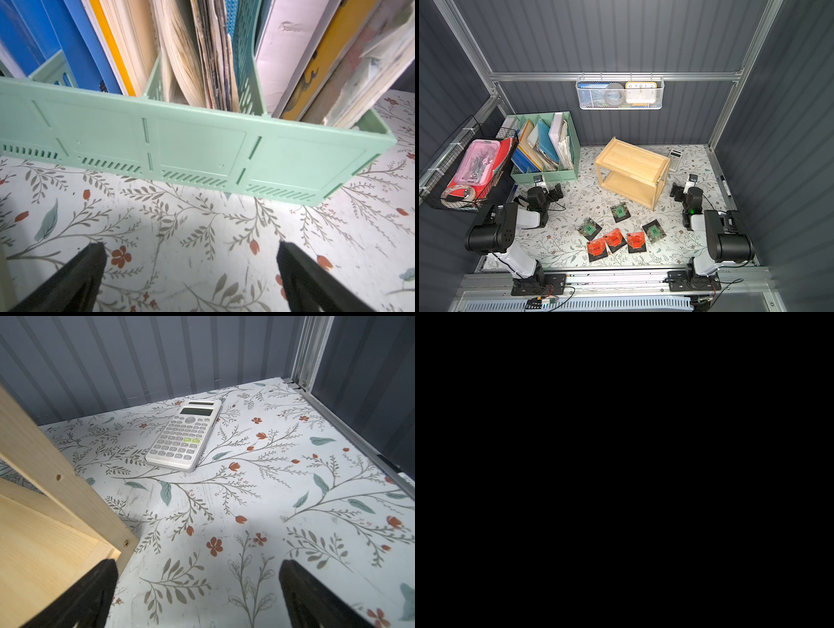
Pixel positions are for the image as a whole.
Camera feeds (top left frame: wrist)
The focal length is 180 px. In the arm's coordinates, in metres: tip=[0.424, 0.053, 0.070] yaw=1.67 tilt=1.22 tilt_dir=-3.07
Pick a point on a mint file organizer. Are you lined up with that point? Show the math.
Mint file organizer: at (183, 145)
Going straight down, the gripper lands at: (183, 276)
Offset right in the image ~ -0.004 m
Offset up in the image ~ 0.072 m
Image right, in the arm's axes = (cos(yaw), sin(yaw)) = (cos(1.67), sin(1.67)) = (-0.099, 0.995)
Image up, in the arm's axes = (-sin(yaw), cos(yaw)) = (-0.995, -0.099)
Move = offset right * image right + offset up * image up = -0.004 * (-0.099, 0.995) + 0.072 * (-0.995, -0.099) = (-0.071, -0.011) m
Goal = tip + move = (0.424, 0.053) + (-0.071, -0.011) = (0.353, 0.042) m
Length of the move = sqrt((-0.071)**2 + (-0.011)**2) = 0.072 m
Lined up (within 0.02 m)? 0.072 >= 0.02, so no
